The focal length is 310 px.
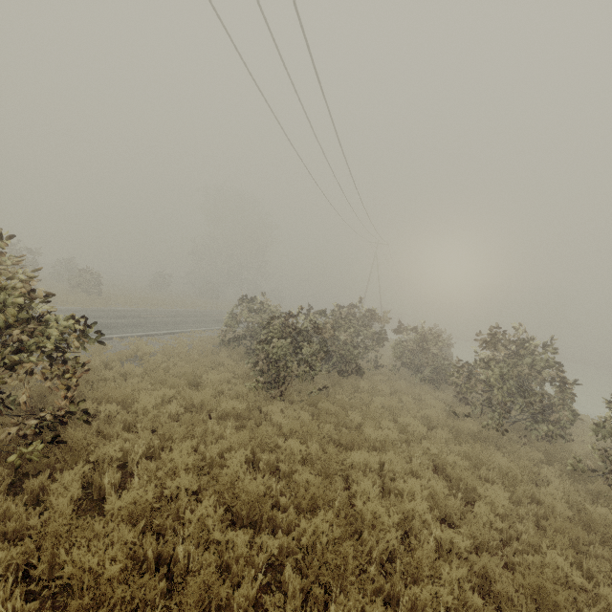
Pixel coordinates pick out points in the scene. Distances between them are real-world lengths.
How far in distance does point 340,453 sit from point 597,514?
4.73 meters

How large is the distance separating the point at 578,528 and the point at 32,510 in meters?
8.79

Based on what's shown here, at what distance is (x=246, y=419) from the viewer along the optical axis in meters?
7.97

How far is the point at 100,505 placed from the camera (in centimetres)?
471

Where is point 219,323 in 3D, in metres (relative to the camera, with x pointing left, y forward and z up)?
(6.41, 22.66, -1.31)

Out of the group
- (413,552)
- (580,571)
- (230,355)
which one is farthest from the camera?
(230,355)

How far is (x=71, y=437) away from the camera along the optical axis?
5.27 meters

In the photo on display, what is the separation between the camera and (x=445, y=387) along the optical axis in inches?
587

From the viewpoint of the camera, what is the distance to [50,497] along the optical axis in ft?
14.0

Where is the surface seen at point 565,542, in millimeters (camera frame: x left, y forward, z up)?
(-4017, 4734, -3662)

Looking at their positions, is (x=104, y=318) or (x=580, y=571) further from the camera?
(x=104, y=318)

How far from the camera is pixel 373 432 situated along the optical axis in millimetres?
7734

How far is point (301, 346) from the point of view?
34.1ft

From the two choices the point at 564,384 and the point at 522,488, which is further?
the point at 564,384

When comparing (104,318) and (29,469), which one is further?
(104,318)

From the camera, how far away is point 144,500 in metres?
4.30

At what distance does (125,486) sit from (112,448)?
2.26 feet

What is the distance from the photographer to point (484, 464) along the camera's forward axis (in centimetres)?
780

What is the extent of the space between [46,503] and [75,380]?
8.68ft

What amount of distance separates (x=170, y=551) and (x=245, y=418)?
413 centimetres

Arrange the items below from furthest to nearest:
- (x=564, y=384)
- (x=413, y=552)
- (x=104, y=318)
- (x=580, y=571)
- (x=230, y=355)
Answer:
(x=104, y=318) > (x=230, y=355) > (x=564, y=384) > (x=580, y=571) > (x=413, y=552)
